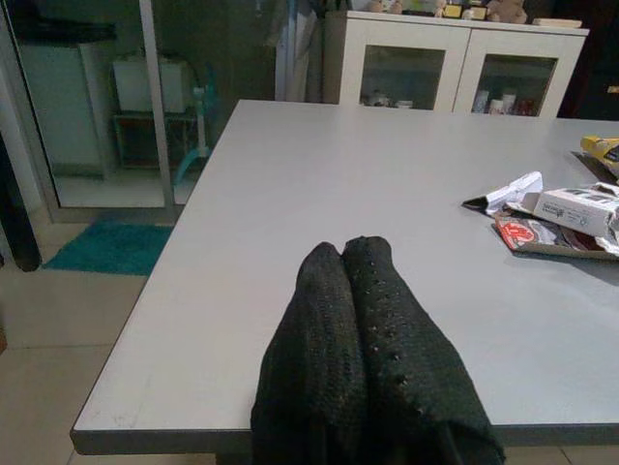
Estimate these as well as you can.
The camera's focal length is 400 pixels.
Q1. The surface at column 450, row 91 closer than the surface at column 569, row 231? True or false?
A1. False.

Q2. The surface at column 390, row 336 closer than the surface at column 15, row 115? True or false?
A2. True.

Q3. The surface at column 354, row 253 closer than the surface at column 152, row 372? True or false?
A3. True.

Q4. Is it more than 10 cm from the camera to the surface at column 510, row 391? True or false?
A4. True.

Q5. The surface at column 390, row 336 to the surface at column 15, row 115, how far? (Unit: cm) Digits only.
A5. 188.5

Q6. Now find how far the surface at column 152, row 372 is from the surface at column 354, row 253. (Unit: cm) Digits only.
A6. 15.2

